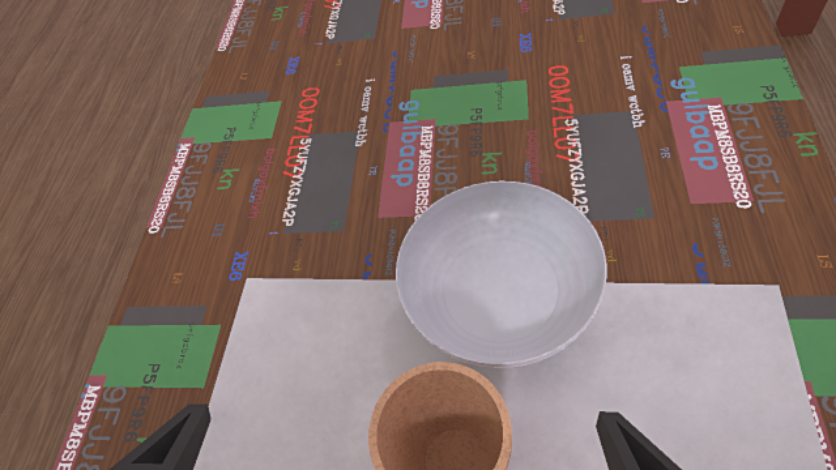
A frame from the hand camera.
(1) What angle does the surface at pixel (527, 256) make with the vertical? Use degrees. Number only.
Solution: 90
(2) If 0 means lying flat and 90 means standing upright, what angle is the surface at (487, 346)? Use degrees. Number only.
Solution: 32
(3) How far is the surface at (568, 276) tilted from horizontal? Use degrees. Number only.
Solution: 33
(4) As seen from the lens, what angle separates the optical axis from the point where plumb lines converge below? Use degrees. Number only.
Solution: 34
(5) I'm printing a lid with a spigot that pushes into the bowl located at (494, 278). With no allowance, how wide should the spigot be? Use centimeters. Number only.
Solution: 15.4
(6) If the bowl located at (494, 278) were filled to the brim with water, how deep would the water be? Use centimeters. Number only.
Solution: 4.1
